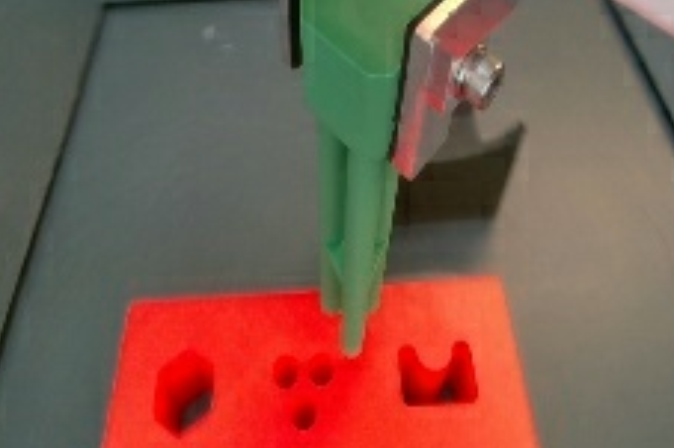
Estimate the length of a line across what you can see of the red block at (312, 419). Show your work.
Real size ≈ 22.6 cm
Opposite edges: (111, 419), (529, 419)
Size in the image = 529 - 111 = 418 px
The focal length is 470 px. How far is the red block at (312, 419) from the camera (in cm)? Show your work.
Distance = focal length × real size / size in the image = 470 × 22.6 / 418 = 25.4 cm
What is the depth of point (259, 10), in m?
0.493
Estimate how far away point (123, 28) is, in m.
0.488
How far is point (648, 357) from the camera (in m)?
0.310
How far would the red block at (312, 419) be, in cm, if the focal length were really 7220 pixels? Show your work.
Distance = focal length × real size / size in the image = 7220 × 22.6 / 418 = 390.4 cm
